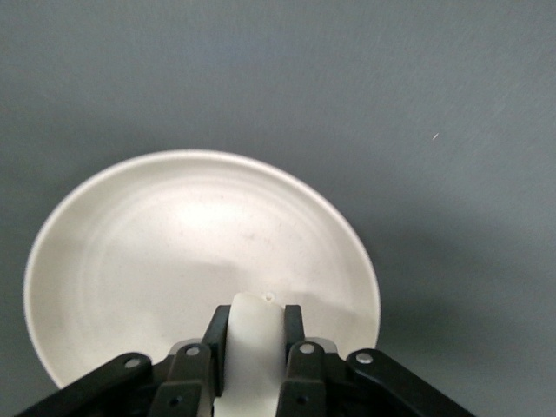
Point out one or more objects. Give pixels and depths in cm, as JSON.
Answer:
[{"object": "small white bun", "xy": [257, 340], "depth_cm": 13.1}]

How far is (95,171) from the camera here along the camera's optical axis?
199 mm

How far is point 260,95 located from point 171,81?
0.049 m

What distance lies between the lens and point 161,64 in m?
0.182

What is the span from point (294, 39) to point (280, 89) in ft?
0.088

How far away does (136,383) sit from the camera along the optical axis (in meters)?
0.105

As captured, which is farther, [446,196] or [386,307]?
[386,307]

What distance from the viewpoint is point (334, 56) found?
0.182 metres

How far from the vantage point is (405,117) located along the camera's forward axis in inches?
7.50

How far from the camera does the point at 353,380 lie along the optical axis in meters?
0.107

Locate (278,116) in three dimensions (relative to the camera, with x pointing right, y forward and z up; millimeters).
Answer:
(-1, 191, 54)

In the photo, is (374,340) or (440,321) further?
(440,321)

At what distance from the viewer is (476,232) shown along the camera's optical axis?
21.1 cm

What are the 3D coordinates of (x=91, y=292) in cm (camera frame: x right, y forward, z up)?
(-11.7, 20.7, -5.0)

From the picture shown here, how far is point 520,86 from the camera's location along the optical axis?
18.7 cm

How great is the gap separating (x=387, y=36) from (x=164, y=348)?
9.19 inches

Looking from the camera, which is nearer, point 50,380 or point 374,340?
point 374,340

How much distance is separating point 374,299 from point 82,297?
0.583ft
